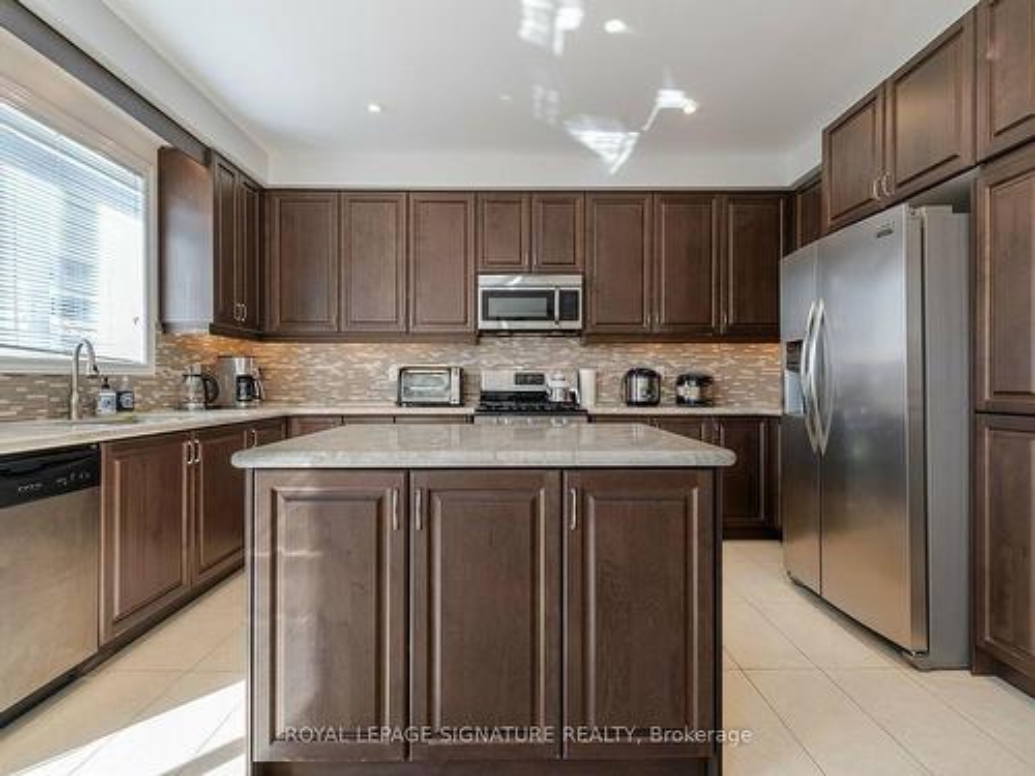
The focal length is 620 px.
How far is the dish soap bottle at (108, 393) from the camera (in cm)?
296.1
